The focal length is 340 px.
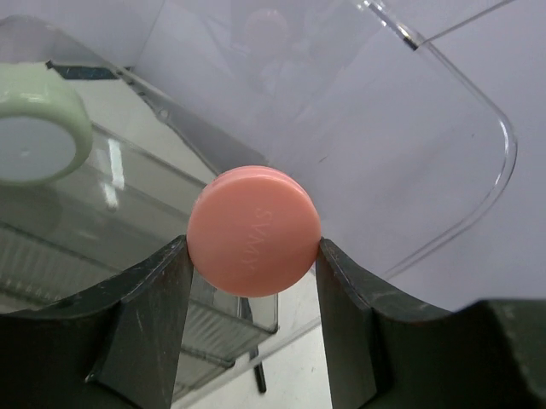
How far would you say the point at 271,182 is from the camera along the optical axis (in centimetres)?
13.6

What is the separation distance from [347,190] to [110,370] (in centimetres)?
52.0

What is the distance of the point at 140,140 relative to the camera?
0.511 metres

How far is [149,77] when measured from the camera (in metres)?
0.645

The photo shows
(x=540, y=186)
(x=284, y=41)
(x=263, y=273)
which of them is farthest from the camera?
(x=284, y=41)

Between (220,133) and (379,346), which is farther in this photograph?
(220,133)

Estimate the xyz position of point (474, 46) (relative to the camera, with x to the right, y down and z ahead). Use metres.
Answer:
(0.267, -0.207, 0.425)

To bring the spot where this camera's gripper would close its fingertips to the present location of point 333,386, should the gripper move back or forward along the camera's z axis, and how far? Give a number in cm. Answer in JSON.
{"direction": "back", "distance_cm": 4.2}

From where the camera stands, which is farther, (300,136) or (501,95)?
(300,136)

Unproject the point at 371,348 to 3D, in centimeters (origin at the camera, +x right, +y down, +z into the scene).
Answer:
(2.2, 2.9, 6.9)

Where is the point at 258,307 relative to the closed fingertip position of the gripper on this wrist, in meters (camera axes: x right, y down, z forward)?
(0.000, 0.050, 0.073)

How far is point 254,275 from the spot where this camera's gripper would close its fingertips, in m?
0.014

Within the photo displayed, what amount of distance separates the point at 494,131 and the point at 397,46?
175 mm

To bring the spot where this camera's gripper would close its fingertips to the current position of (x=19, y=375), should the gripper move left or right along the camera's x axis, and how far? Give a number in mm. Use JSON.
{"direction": "left", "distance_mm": 32}

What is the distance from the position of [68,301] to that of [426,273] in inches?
22.60

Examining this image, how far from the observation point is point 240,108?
58.8cm

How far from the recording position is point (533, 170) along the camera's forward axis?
1.449 feet

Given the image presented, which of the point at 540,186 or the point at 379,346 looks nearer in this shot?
the point at 379,346

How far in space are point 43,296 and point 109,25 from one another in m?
0.492

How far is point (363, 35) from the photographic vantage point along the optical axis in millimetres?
473

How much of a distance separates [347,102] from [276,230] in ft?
1.406

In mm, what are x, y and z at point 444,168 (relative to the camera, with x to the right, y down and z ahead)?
(262, -58, 488)

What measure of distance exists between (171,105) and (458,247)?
562mm

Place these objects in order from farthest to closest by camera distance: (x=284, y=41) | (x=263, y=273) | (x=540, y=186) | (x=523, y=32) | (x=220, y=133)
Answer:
(x=220, y=133) > (x=284, y=41) > (x=540, y=186) > (x=523, y=32) > (x=263, y=273)

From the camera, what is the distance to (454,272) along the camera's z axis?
534 mm

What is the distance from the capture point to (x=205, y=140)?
636 millimetres

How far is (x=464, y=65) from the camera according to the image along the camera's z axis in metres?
0.436
